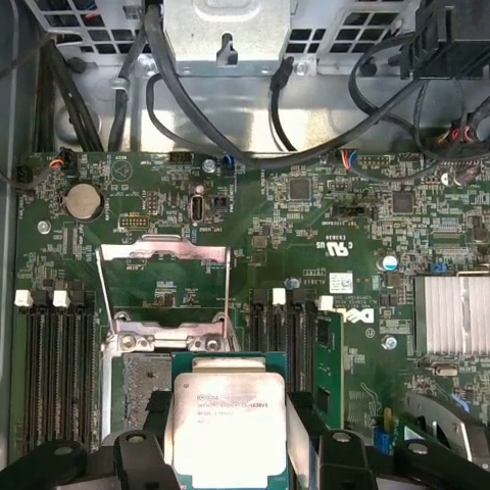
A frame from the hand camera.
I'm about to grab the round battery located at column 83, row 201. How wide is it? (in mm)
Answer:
23 mm
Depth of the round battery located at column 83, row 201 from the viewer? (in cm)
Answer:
22.7 cm
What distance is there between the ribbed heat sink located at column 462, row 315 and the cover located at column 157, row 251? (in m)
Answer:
0.166 m
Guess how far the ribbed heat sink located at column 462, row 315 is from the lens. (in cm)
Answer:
21.0 cm
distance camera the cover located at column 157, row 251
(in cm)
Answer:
22.9 cm
